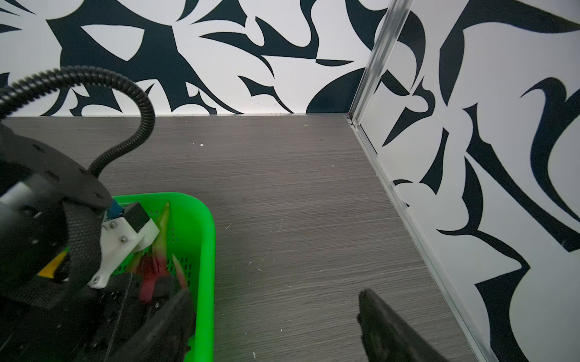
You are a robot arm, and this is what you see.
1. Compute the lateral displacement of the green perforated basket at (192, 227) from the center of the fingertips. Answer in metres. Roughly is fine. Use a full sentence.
For the fingers to line up with the green perforated basket at (192, 227), the hand should shift 0.11 metres to the left.
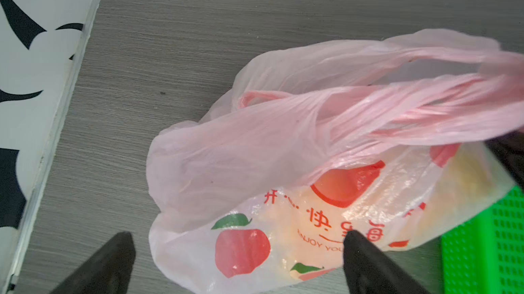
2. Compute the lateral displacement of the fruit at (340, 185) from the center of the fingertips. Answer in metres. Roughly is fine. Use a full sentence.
For the fingers to line up with the fruit at (340, 185), the hand should shift 0.08 metres to the right.
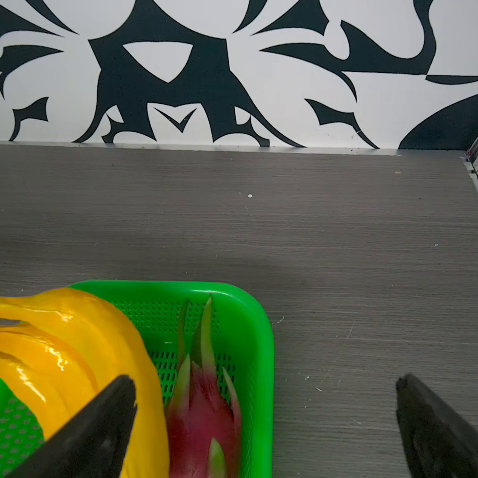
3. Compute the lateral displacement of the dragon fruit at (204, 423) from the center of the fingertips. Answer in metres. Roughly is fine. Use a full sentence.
For the fingers to line up with the dragon fruit at (204, 423), the hand should shift 0.05 metres to the left.
